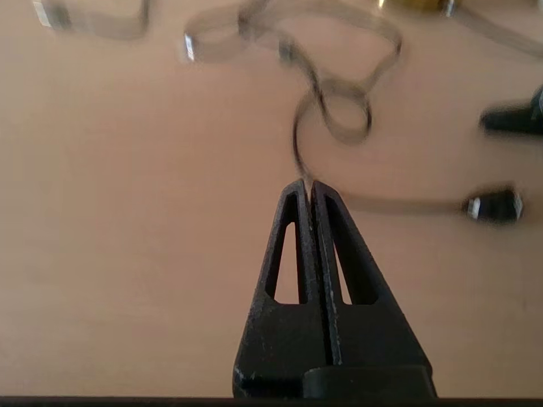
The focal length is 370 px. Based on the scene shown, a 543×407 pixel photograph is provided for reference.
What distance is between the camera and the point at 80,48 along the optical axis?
1.175 ft

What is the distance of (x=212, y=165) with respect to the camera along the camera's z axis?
307 mm

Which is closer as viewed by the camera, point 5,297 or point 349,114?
point 5,297

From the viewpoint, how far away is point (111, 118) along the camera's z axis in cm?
32.4

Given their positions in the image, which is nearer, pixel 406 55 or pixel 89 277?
pixel 89 277

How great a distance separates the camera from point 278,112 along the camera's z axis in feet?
1.10

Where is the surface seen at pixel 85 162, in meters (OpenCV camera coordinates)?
(-0.153, -0.034, 0.303)

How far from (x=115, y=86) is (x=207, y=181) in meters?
0.13

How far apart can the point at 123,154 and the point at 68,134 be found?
0.05 m

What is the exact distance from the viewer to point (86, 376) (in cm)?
23.3

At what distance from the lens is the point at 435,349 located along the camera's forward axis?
0.25m

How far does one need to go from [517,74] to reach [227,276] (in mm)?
359

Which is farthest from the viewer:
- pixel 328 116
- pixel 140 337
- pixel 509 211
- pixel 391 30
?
pixel 391 30

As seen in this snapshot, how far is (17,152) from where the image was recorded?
11.96 inches

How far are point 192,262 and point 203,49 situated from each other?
21.9 cm

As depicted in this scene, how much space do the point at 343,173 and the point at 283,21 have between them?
191 mm

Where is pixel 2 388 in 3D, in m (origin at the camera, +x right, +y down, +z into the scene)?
(-0.165, 0.114, 0.225)

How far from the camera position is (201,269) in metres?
0.27

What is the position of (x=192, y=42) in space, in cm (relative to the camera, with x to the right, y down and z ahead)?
(-8.0, -16.2, 36.9)

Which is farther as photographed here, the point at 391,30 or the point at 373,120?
the point at 391,30

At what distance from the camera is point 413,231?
0.954 feet

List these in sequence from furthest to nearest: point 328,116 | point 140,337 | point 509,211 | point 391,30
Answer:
point 391,30 → point 328,116 → point 509,211 → point 140,337

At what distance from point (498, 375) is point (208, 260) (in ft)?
0.71
